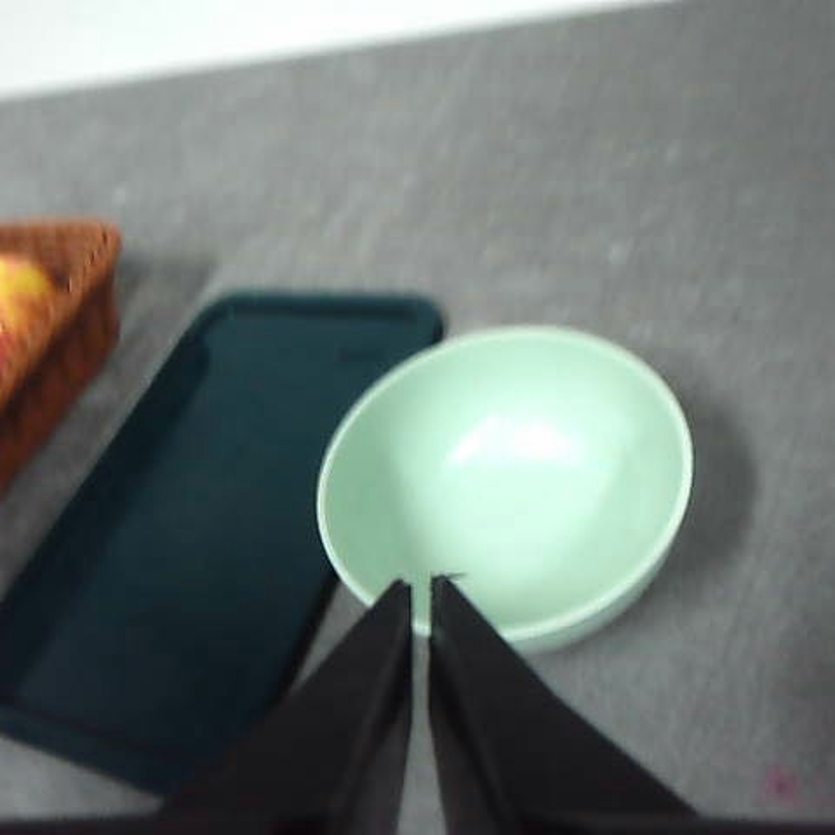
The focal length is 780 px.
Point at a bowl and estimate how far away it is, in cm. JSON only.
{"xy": [517, 461], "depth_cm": 35.7}
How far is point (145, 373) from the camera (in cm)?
46.7
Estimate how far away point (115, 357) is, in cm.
48.6
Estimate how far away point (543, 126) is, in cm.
51.0
